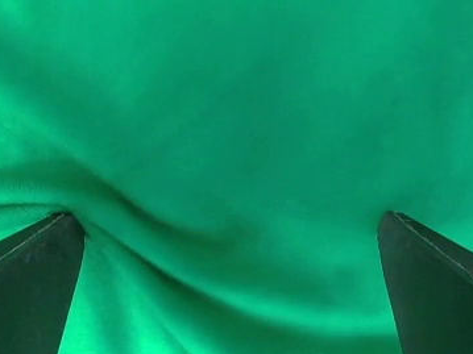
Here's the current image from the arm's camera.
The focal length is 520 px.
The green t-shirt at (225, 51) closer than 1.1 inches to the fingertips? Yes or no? no
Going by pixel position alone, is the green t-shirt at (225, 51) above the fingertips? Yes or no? yes
